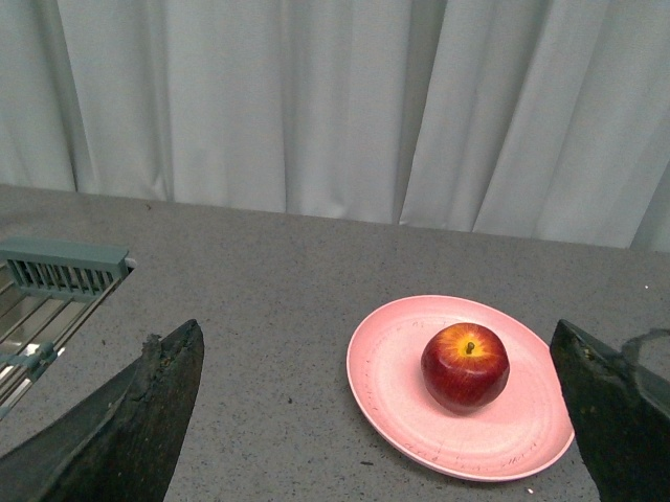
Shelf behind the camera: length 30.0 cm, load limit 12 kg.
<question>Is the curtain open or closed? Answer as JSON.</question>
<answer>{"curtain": "closed"}</answer>
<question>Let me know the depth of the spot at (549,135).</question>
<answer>Looks like 24.1 in.</answer>
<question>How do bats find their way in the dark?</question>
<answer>Many bats use echolocation, listening for the echoes of their own calls.</answer>
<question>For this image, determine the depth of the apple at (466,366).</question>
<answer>That's 14.7 in.</answer>
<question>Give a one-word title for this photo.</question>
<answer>Apple</answer>
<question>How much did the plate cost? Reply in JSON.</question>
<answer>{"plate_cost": null, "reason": "can't tell from the photo"}</answer>
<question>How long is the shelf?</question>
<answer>30.0 cm long</answer>
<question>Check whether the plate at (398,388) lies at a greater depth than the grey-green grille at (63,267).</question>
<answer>No</answer>
